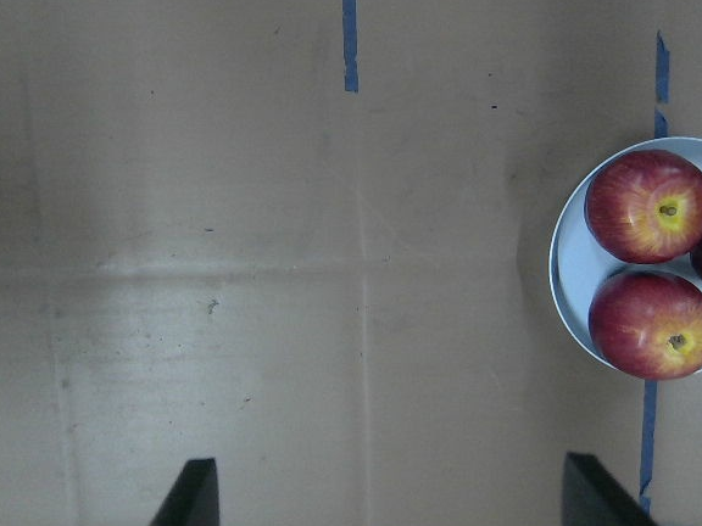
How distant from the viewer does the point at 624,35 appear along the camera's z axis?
1.390 ft

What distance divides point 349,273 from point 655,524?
0.34m

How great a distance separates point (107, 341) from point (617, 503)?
1.374 ft

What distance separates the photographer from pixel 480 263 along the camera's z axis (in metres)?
0.45

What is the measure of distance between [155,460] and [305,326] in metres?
0.17

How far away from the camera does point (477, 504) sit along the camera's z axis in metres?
0.47

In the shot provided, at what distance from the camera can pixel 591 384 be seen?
458 millimetres

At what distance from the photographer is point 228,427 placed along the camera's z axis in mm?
462

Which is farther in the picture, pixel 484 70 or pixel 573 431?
pixel 573 431

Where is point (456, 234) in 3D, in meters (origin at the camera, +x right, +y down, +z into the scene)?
(0.082, -0.022, 0.443)

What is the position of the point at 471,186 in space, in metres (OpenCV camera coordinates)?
(0.092, -0.059, 0.438)

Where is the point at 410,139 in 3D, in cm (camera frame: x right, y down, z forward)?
(4.5, -9.4, 43.3)

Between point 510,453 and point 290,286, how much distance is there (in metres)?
0.23

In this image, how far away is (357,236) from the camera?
0.44 meters

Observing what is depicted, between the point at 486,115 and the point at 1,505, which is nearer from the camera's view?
the point at 486,115

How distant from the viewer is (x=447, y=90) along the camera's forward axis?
42.9cm

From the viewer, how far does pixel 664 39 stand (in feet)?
1.39

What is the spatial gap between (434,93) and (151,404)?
13.16 inches

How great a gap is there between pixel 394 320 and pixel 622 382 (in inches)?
7.53

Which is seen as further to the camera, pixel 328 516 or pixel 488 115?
pixel 328 516

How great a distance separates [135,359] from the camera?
1.492 feet
